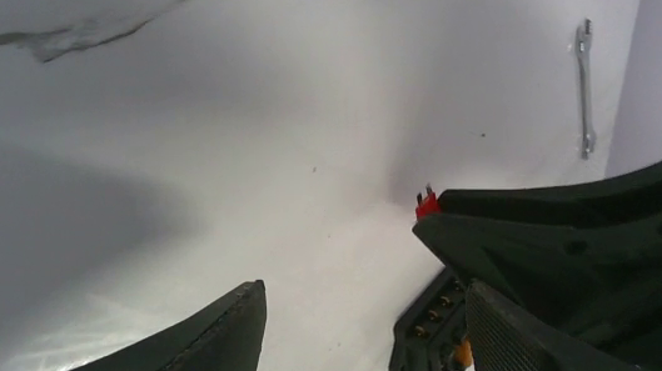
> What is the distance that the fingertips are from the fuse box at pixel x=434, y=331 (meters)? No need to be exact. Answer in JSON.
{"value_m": 0.15}
